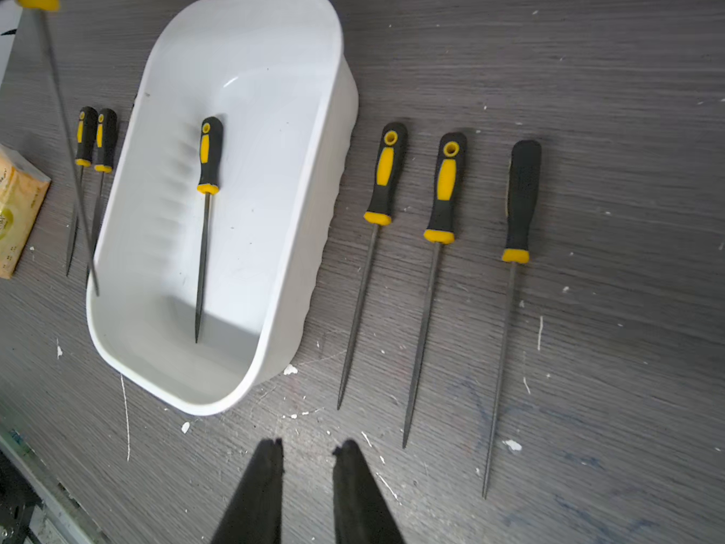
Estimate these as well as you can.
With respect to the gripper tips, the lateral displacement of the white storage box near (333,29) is 0.9 centimetres right.
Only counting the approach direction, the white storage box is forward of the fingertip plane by 16.7 centimetres.
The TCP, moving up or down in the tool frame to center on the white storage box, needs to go 10.0 centimetres up.
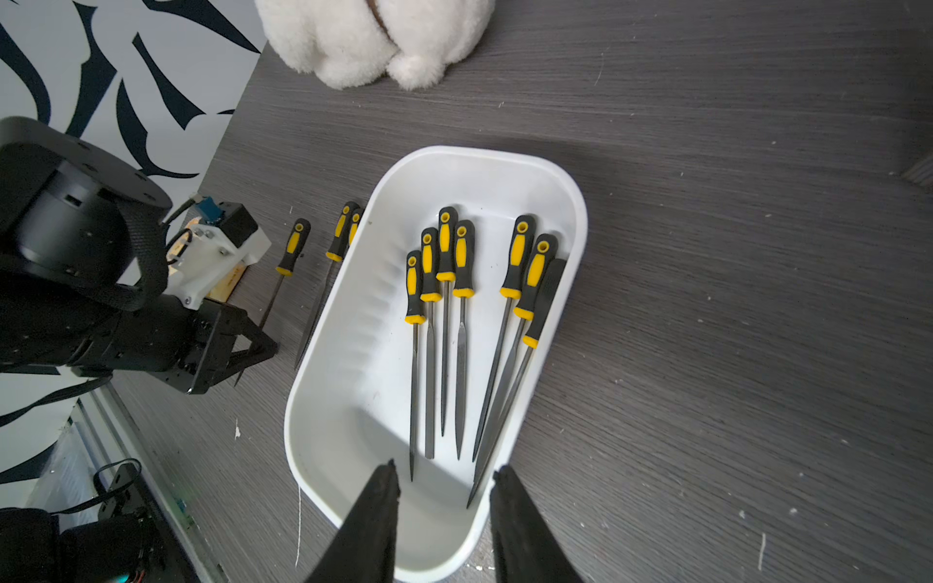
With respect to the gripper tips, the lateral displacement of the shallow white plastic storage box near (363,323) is 7.4 centimetres left.
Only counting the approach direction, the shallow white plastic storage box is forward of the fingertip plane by 17.3 centimetres.
